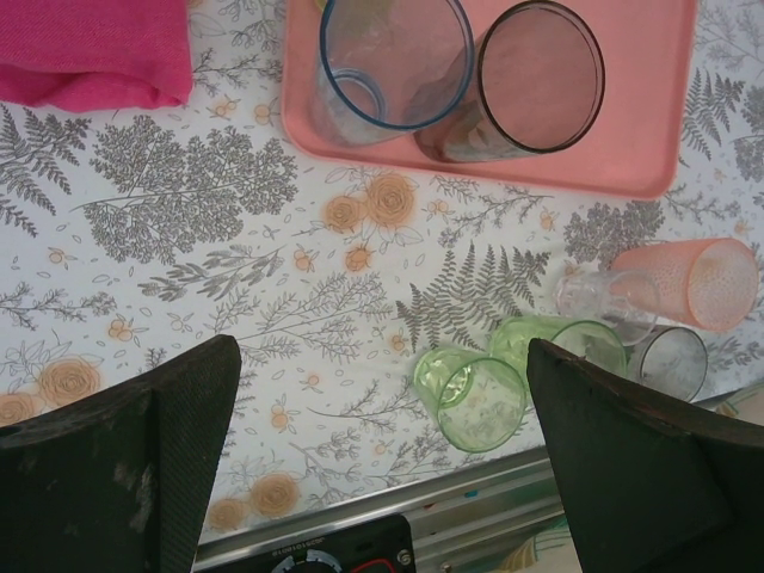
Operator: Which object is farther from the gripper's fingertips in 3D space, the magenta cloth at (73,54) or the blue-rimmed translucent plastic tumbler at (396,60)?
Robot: magenta cloth
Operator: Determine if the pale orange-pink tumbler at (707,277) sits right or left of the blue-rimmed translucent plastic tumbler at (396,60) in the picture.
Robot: right
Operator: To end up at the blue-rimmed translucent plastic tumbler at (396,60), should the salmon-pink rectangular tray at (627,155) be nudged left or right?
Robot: left
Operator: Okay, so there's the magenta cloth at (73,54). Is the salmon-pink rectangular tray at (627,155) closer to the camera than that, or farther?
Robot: farther
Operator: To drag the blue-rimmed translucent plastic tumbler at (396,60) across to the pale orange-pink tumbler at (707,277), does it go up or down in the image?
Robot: down
